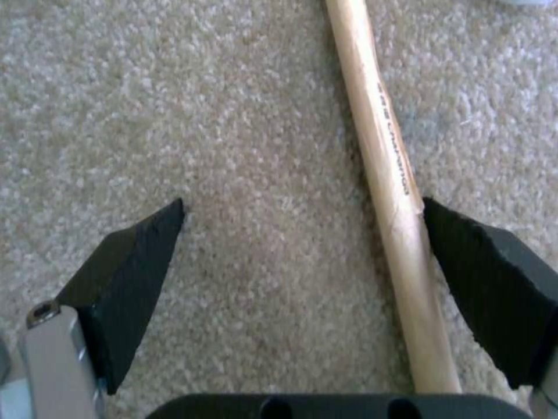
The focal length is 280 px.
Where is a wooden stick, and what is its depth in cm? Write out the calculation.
Position in the image: (396, 196)
Endpoints: (373, 200), (417, 190)
Size in pixels = sqrt((417 - 373)^2 + (200 - 190)^2) = 45 px
True size: about 1.8 cm
Distance from the camera = focal length * true size / size in pixels = 280 * 1.8 / 45 = 11.2 cm
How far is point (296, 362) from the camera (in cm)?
12.4
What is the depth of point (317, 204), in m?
0.13
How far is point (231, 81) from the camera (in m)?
0.14
